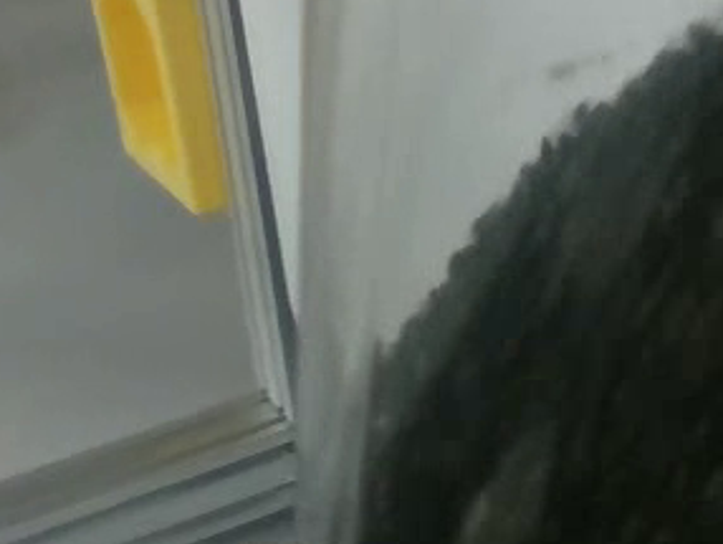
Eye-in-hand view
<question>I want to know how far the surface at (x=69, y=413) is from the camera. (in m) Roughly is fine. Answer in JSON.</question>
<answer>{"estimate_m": 1.18}</answer>
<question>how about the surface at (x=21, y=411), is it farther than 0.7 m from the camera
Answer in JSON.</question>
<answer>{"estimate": true}</answer>
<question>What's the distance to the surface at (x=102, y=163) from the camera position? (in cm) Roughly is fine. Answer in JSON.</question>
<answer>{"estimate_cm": 162}</answer>
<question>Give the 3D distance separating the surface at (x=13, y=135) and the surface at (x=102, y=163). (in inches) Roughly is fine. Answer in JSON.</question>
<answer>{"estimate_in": 6}</answer>
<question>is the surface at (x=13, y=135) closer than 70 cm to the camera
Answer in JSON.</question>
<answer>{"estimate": false}</answer>
